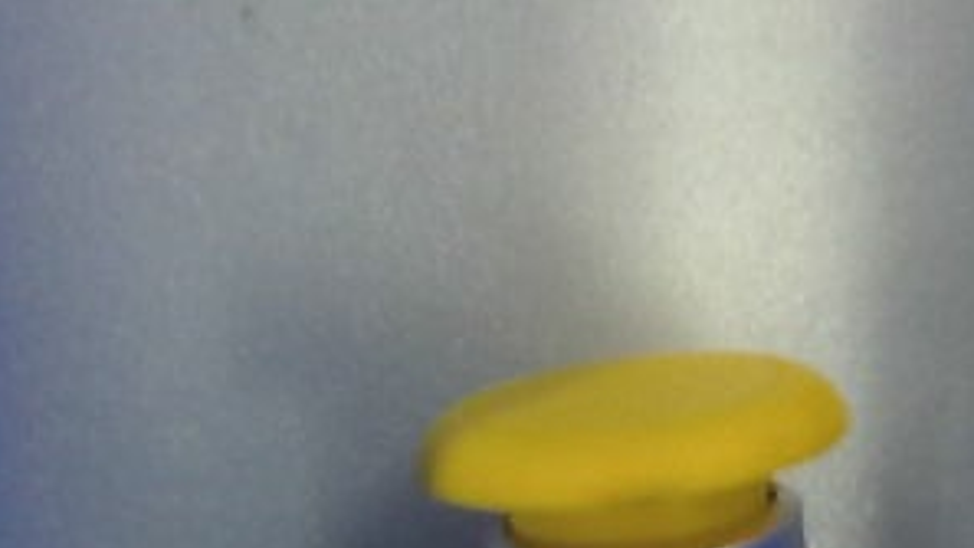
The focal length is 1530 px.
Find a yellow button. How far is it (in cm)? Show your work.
Position in the image: (644, 457)
Endpoints: (424, 477), (836, 440)
Size in pixels = √((836 − 424)² + (477 − 440)²) = 414 px
Physical size ≈ 3.7 cm
Depth = focal length × physical size ÷ size in pixels = 1530 × 3.7 ÷ 414 = 13.7 cm
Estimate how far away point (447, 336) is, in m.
0.159
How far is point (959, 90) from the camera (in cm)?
15.6
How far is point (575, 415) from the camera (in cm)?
13.7
